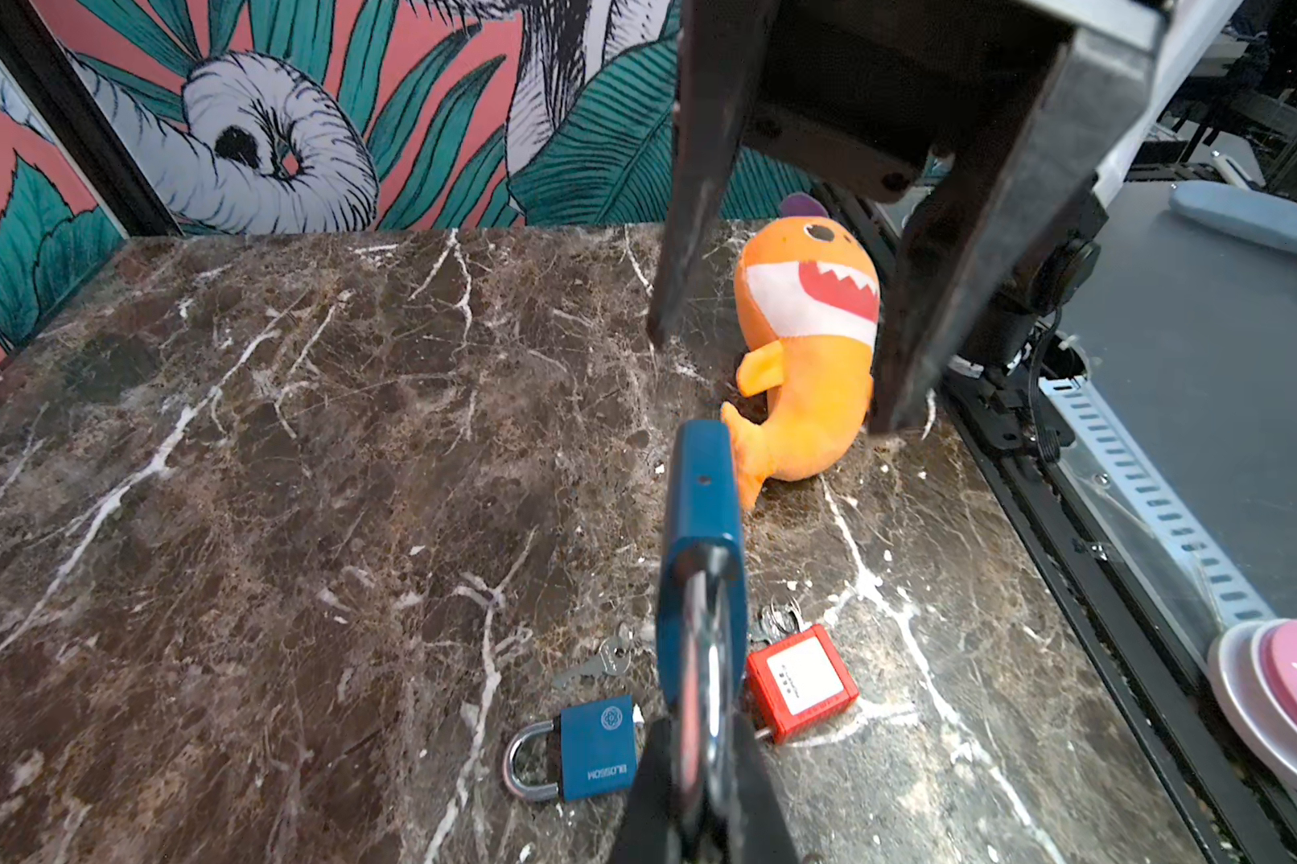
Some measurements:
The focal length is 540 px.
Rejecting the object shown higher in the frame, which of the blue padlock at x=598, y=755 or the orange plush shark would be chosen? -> The blue padlock.
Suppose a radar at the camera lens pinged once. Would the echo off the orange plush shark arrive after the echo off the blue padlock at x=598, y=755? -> Yes.
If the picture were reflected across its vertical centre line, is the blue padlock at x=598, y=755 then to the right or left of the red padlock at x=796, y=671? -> Right.
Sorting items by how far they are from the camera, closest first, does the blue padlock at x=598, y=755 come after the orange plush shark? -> No.
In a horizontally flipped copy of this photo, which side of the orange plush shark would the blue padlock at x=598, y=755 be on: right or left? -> Right.
